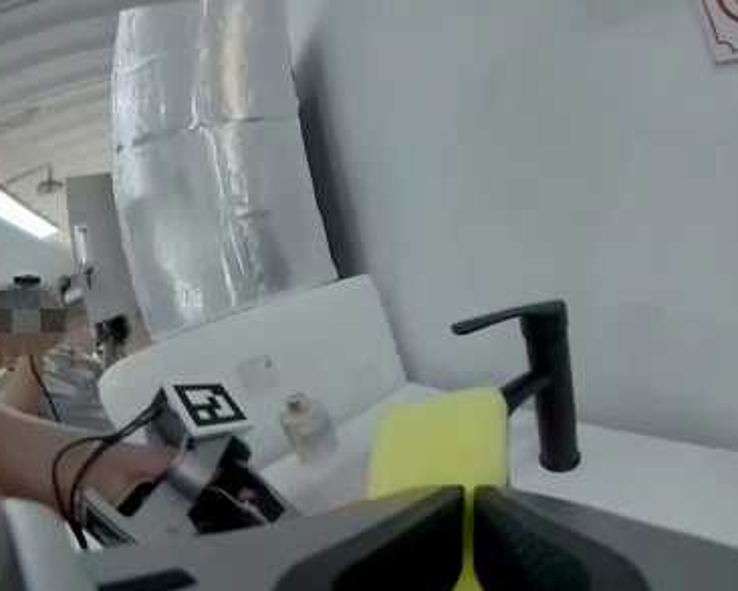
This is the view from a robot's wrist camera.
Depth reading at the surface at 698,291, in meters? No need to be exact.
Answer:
0.17
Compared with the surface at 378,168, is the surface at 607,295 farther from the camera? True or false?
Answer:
false
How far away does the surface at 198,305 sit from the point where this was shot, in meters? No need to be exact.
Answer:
0.53
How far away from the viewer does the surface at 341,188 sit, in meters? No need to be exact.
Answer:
0.68
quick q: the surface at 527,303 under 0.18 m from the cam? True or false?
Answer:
false
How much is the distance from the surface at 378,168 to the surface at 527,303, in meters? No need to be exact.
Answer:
0.37
